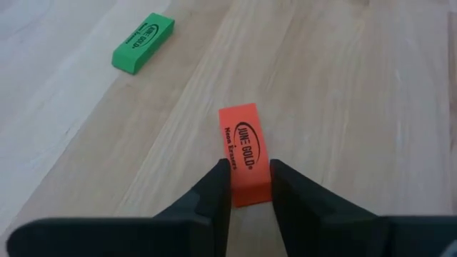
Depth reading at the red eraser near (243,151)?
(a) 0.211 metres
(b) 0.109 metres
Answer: b
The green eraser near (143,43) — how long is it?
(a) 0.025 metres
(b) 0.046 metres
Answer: b
